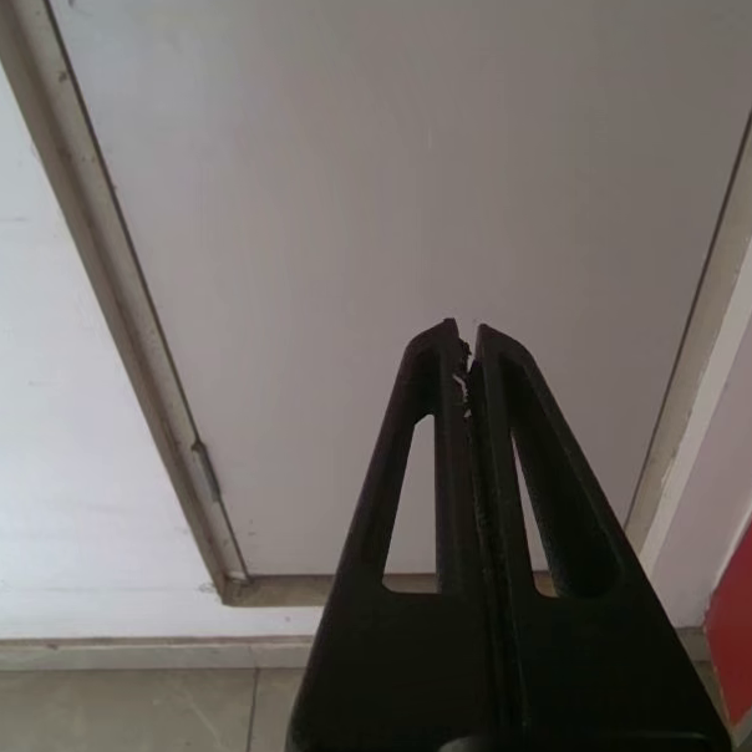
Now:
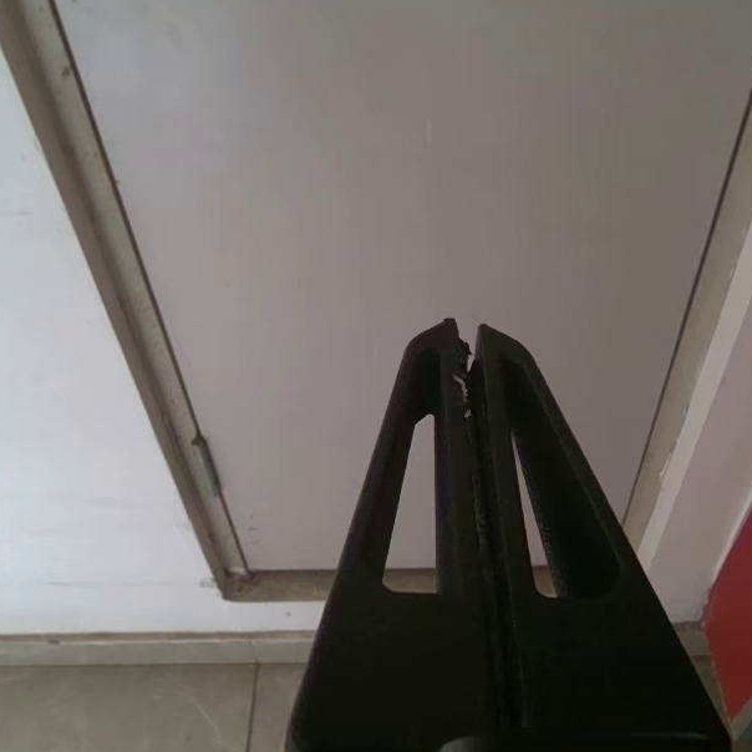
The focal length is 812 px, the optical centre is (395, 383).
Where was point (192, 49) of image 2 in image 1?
[190, 54]
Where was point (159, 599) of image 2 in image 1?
[159, 604]
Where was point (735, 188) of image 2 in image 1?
[738, 194]
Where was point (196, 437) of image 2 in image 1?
[195, 443]
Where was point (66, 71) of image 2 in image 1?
[63, 76]
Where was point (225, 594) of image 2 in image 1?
[225, 599]
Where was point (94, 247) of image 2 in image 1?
[91, 253]
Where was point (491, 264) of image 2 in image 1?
[492, 270]
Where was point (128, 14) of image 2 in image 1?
[126, 19]
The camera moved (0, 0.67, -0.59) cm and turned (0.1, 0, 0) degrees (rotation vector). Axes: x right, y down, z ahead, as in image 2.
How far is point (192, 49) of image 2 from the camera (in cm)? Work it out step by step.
Same point in image 1: (190, 54)
Lens distortion: small
With the camera's turn undone = (190, 54) rotated by (-0.1, 0, 0) degrees = (190, 56)
Disparity in y = 56 − 49 = 7 px, too small to triangulate
Depth by eye ≈ 56.5 cm
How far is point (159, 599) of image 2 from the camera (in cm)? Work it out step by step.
Same point in image 1: (159, 604)
Lens distortion: small
With the camera's turn undone = (159, 604) rotated by (-0.1, 0, 0) degrees = (159, 606)
Disparity in y = 606 − 599 = 7 px, too small to triangulate
Depth by eye ≈ 109.9 cm
